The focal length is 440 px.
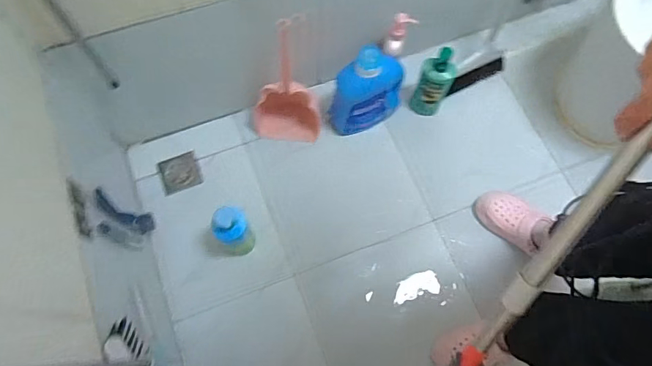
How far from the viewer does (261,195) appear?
127.3cm

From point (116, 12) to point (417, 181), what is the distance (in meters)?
0.85

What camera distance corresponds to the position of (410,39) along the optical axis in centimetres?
138.9

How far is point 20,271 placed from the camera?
3.090ft

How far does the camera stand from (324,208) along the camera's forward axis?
4.140 ft

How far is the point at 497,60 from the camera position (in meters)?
1.35

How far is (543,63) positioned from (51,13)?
1.34 m

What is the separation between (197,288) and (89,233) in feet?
1.27

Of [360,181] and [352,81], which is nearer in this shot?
[352,81]

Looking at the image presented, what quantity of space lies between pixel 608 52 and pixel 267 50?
1045 mm

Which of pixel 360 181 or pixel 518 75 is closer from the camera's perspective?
pixel 360 181

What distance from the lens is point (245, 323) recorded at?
1.16 metres

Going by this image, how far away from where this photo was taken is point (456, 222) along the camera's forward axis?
1237 mm

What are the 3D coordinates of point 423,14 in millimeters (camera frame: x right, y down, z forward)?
(289, -499, 1312)

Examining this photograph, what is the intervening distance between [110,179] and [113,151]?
0.10 metres

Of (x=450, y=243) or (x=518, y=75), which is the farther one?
(x=518, y=75)

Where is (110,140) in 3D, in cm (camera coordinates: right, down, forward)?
(-60.5, -12.1, 125.0)

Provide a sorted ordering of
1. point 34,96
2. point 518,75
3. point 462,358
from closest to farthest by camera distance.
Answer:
point 462,358 < point 34,96 < point 518,75

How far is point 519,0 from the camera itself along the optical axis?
1.34 meters

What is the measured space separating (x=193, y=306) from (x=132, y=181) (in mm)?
389

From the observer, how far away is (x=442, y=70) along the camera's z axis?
1161 millimetres

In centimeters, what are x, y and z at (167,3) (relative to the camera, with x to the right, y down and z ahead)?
(-32.4, -36.7, 90.7)

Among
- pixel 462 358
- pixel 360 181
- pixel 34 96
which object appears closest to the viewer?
pixel 462 358
